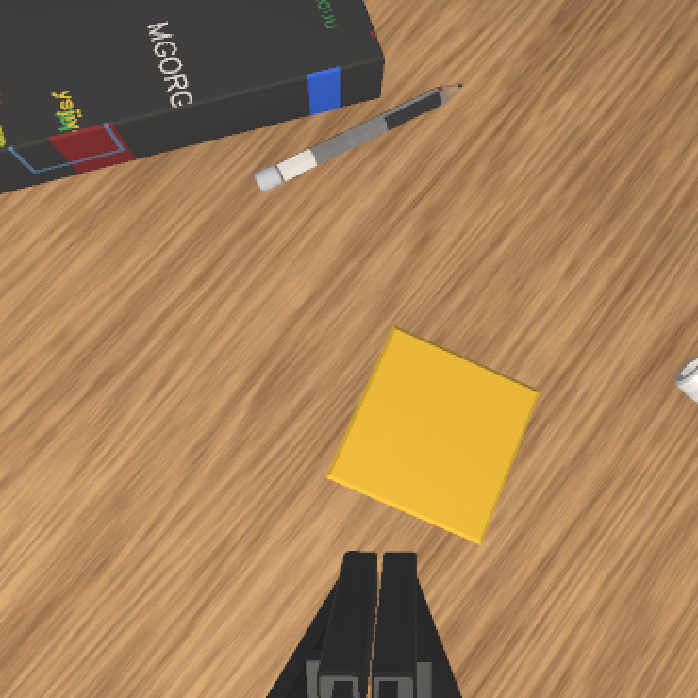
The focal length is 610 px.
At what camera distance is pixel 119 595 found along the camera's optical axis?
0.648 feet

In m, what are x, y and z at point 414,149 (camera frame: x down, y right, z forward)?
(-0.073, 0.025, 0.227)

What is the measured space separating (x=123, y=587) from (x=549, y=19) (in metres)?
0.257

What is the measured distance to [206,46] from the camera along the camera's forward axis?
205 mm

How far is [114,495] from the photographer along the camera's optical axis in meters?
0.203

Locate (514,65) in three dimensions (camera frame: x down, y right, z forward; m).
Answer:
(-0.109, 0.064, 0.234)

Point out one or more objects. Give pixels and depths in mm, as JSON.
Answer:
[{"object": "pencil", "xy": [353, 136], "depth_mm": 220}, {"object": "block", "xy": [434, 434], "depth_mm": 163}]

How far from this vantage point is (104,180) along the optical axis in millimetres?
222

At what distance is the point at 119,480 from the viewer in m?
0.204

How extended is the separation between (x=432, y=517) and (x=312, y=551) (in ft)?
0.189

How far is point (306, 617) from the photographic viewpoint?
0.197 meters

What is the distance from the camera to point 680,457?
208 millimetres

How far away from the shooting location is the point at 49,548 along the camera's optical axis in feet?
0.655
